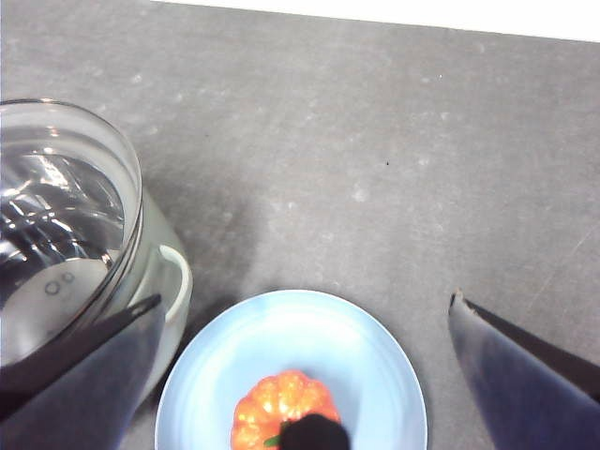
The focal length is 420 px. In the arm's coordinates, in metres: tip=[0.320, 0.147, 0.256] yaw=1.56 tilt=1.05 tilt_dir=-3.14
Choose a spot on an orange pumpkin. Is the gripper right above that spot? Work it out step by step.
Orange pumpkin: at (284, 397)
Where the gripper would land: (311, 437)
Offset right in the picture ≈ -0.017 m
Offset up in the picture ≈ 0.024 m
Picture right, in the arm's axes = (cos(yaw), sin(yaw)) = (cos(1.56), sin(1.56)) = (0.011, 1.000)
Picture up, in the arm's axes = (-sin(yaw), cos(yaw)) = (-1.000, 0.011)
Move = offset right × picture right + offset up × picture up = -0.017 × (0.011, 1.000) + 0.024 × (-1.000, 0.011) = (-0.024, -0.017) m
New position = tip + move = (0.320, 0.147) + (-0.024, -0.017) = (0.296, 0.130) m
Distance to move = √((-0.024)² + (-0.017)²) = 0.029 m
Lined up (within 0.02 m)? 0.029 ≥ 0.02, so no
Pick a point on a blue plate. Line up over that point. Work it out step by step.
Blue plate: at (315, 333)
Where the gripper would land: (311, 437)
Offset right in the picture ≈ 0.004 m
Offset up in the picture ≈ 0.089 m
Picture right, in the arm's axes = (cos(yaw), sin(yaw)) = (cos(1.56), sin(1.56)) = (0.011, 1.000)
Picture up, in the arm's axes = (-sin(yaw), cos(yaw)) = (-1.000, 0.011)
Move = offset right × picture right + offset up × picture up = 0.004 × (0.011, 1.000) + 0.089 × (-1.000, 0.011) = (-0.089, 0.005) m
New position = tip + move = (0.320, 0.147) + (-0.089, 0.005) = (0.231, 0.152) m
Distance to move = √((-0.089)² + 0.005²) = 0.089 m
Already lined up (within 0.02 m)? 0.089 ≥ 0.02, so no
